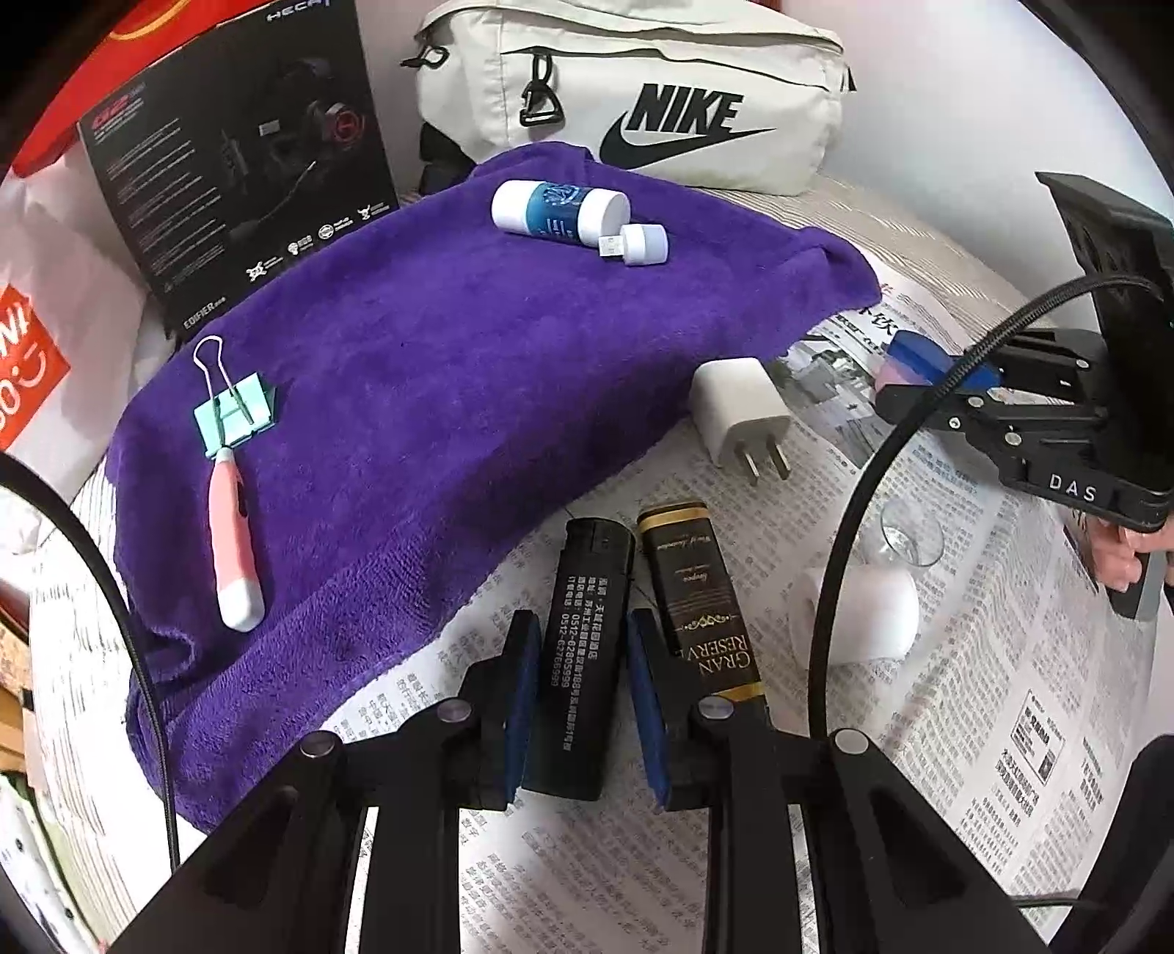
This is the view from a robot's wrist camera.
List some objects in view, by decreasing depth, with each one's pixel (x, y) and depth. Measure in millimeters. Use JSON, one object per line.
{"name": "small white plastic cap", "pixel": [511, 199], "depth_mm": 213}
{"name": "white plastic cylinder", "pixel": [567, 213], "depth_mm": 204}
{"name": "small white plastic cap", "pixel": [641, 244], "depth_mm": 200}
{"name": "small white plastic cap", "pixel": [602, 212], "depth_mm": 197}
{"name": "purple towel", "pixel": [447, 382], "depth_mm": 174}
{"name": "mint green binder clip", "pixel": [246, 408], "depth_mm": 161}
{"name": "white power adapter", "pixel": [739, 414], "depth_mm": 135}
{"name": "pink white pen", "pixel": [240, 598], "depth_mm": 119}
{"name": "small white plastic cap", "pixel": [241, 602], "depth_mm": 118}
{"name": "white plastic cylinder", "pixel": [877, 613], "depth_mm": 96}

